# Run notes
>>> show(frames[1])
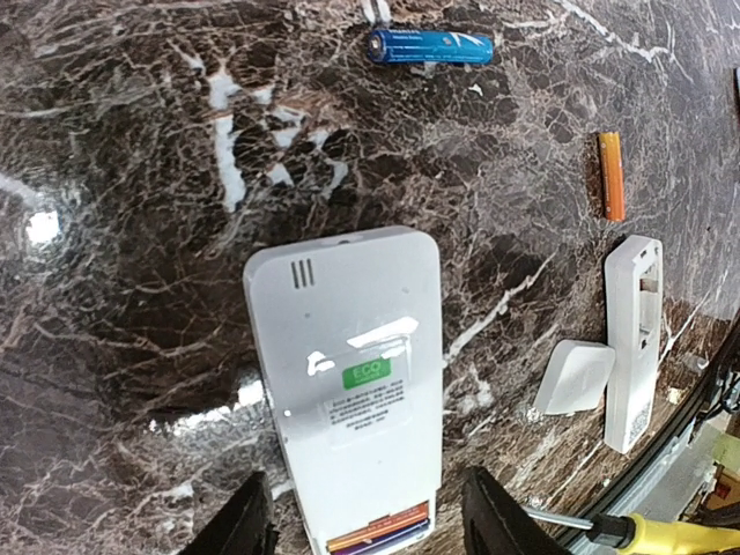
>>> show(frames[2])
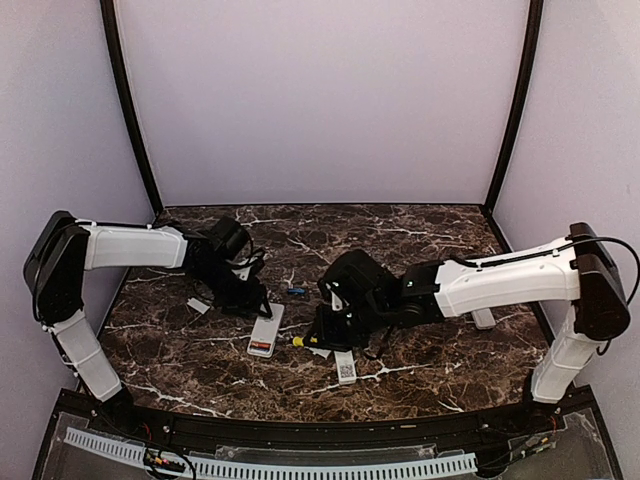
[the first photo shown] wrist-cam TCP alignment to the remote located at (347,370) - Left by 1 centimeter, up by 2 centimeters
